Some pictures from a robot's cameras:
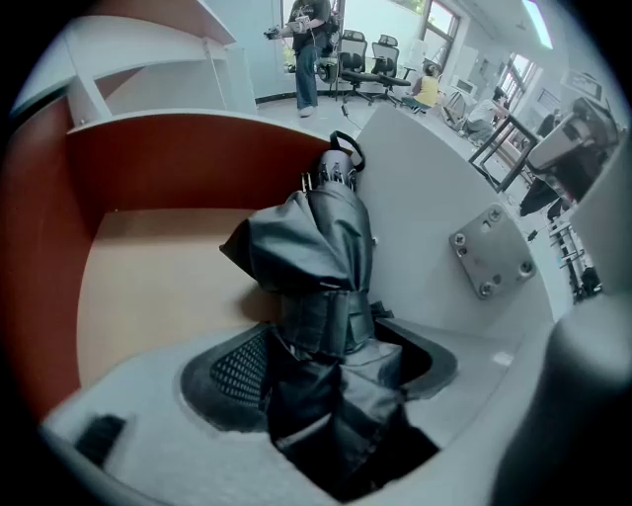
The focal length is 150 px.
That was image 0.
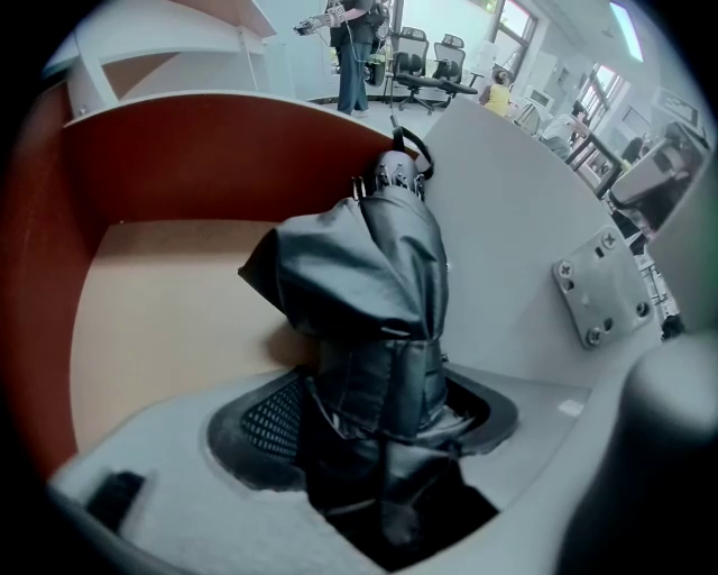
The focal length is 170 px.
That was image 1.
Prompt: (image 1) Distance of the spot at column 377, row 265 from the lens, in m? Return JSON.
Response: {"value_m": 0.085}

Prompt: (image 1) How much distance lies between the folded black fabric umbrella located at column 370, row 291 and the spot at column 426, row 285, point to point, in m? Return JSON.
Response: {"value_m": 0.035}

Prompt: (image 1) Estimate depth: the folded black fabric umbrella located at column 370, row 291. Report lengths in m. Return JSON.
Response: {"value_m": 0.081}

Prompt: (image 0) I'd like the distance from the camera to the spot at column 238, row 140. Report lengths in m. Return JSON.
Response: {"value_m": 0.093}

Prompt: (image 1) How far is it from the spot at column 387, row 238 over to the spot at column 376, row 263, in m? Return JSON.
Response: {"value_m": 0.018}

